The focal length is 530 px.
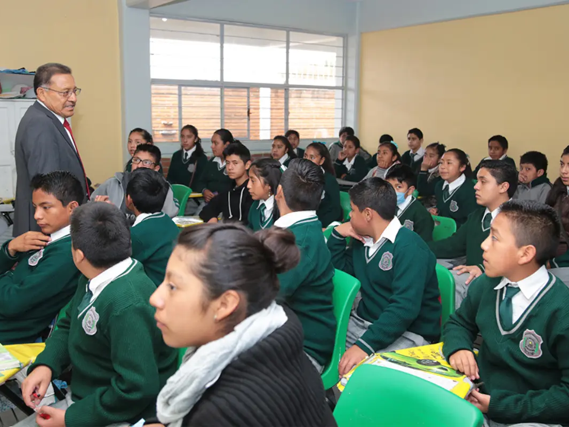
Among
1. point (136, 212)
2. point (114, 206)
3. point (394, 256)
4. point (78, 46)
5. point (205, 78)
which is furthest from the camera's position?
point (205, 78)

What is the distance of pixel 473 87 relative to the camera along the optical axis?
685 cm

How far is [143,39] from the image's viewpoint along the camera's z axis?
6151 mm

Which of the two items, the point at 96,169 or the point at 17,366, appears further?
the point at 96,169

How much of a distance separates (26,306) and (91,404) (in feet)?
2.35

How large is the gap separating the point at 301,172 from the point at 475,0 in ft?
17.6

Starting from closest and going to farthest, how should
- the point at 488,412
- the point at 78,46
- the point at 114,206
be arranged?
the point at 488,412 → the point at 114,206 → the point at 78,46

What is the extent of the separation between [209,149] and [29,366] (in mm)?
5683

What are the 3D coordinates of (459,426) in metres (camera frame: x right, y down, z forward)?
(0.39, 0.48, 1.18)

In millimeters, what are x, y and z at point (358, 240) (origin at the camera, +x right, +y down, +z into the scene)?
(351, 130, 2497)

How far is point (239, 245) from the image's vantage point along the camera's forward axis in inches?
39.9

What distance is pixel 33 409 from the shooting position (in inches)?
65.1

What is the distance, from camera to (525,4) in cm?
612

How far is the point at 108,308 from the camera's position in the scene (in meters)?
1.50

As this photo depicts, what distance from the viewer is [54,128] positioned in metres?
2.82

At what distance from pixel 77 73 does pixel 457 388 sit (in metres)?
5.67

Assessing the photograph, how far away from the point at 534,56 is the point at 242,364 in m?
6.39

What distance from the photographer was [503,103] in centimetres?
652

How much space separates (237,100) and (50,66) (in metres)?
4.73

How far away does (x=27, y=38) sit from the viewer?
565 cm

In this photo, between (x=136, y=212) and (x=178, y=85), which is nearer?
(x=136, y=212)

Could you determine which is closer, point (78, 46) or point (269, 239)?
point (269, 239)

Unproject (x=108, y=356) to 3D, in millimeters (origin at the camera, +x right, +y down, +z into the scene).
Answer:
(-513, 416, 1552)
